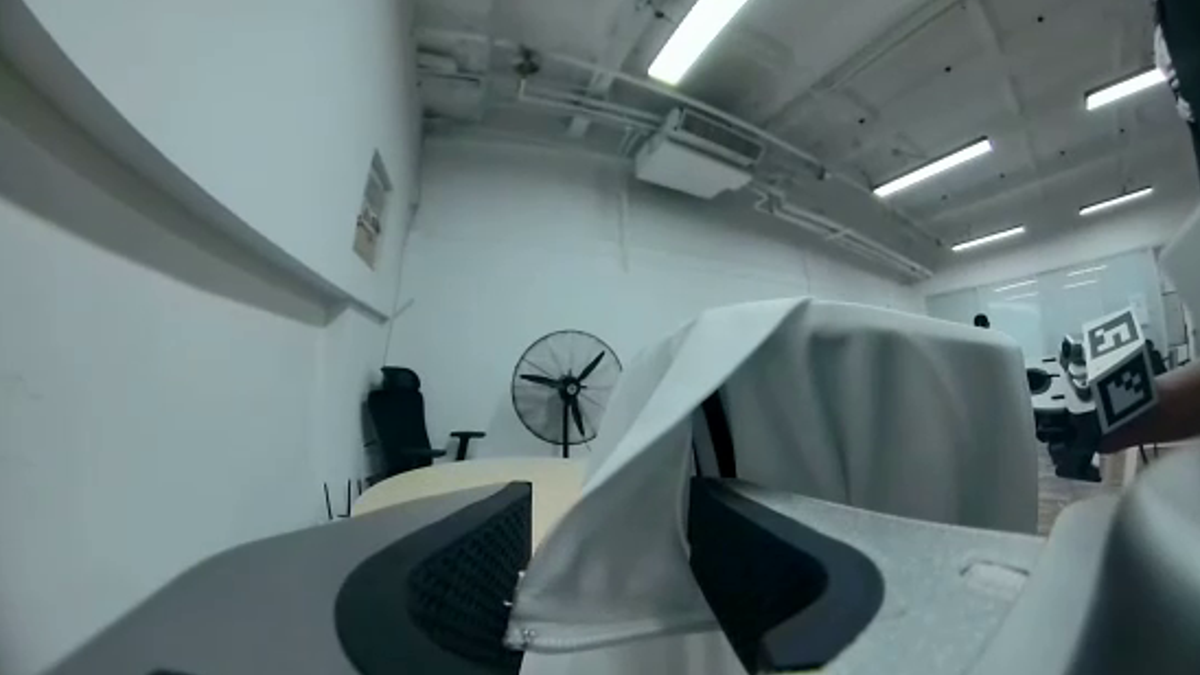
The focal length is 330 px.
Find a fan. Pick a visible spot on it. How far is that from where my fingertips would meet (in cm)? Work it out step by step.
Where the fingertips would meet: at (641, 466), depth: about 11.0 cm
Fan: at (566, 375), depth: about 224.5 cm
Forward = object depth - fingertip depth = 224.5 - 11.0 = 213.5 cm
Right of the fingertips: about -37.3 cm
Down from the fingertips: about 37.5 cm
Straight-line distance = sqrt(forward^2 + right^2 + down^2) = sqrt(213.5^2 + (-37.3)^2 + 37.5^2) = 220.0 cm
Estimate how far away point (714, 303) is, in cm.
324.3
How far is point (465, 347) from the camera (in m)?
2.237
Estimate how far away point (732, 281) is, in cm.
339.1
